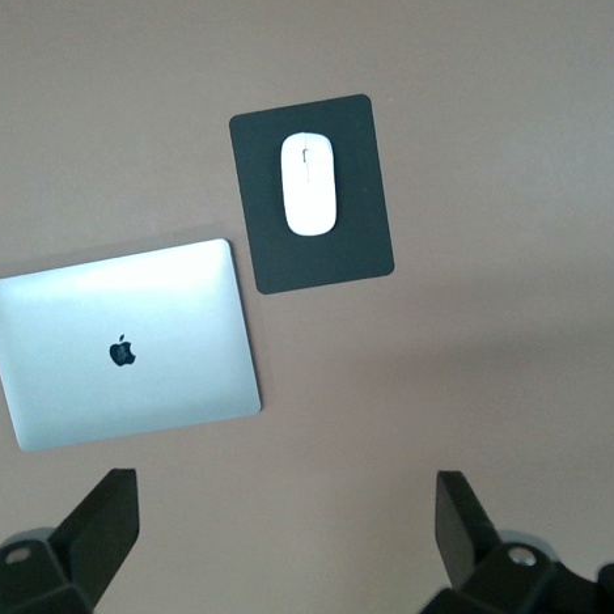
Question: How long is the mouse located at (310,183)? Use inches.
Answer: 4.4 in

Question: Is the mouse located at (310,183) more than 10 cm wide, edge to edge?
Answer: nope

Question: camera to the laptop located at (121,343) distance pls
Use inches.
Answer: 23.6 in

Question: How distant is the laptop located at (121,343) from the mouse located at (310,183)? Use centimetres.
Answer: 29.1 cm

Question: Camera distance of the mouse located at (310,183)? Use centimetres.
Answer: 55.6 cm

